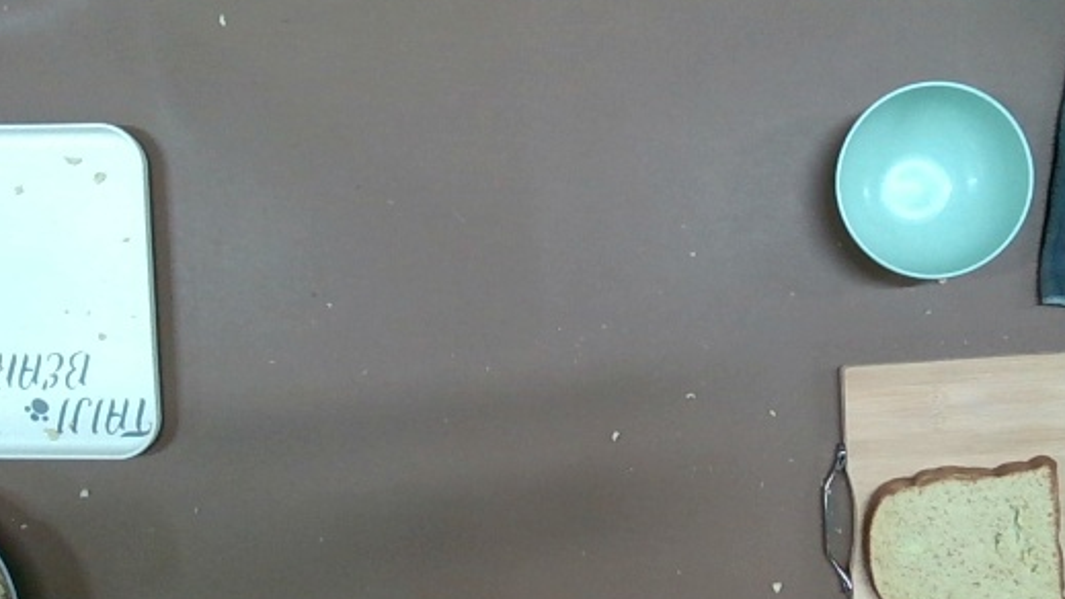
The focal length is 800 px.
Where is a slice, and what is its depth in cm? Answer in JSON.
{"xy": [961, 536], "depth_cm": 59.5}
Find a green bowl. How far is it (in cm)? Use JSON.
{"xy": [932, 171], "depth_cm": 57.7}
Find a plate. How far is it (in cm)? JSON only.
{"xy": [76, 380], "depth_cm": 63.1}
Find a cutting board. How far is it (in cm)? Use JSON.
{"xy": [988, 411], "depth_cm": 58.9}
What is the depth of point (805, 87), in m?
0.587
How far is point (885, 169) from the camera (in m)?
0.577
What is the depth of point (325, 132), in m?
0.610
